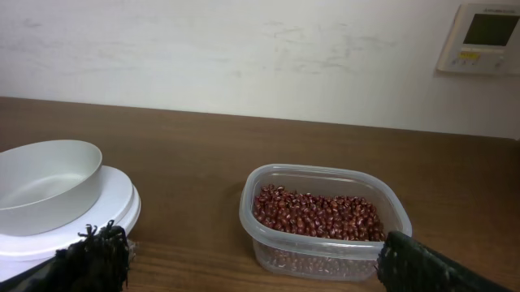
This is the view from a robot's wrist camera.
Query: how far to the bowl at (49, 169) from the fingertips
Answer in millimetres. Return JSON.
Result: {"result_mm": 333}
